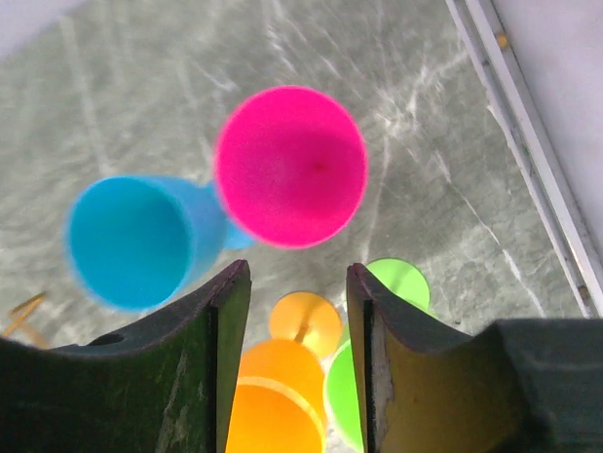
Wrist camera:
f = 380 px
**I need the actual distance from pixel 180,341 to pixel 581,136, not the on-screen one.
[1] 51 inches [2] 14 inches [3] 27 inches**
[2]

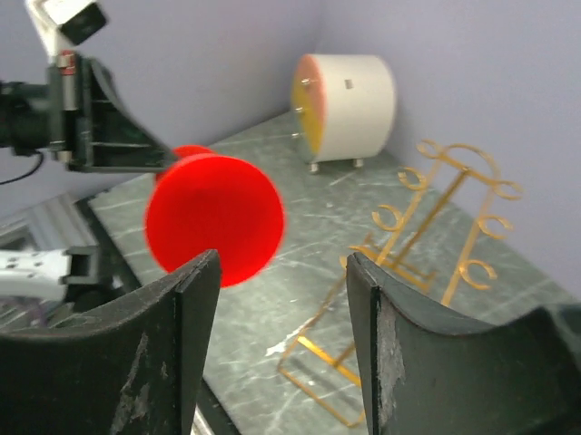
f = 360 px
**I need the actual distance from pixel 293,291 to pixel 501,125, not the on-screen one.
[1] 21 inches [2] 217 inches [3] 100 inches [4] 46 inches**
[1]

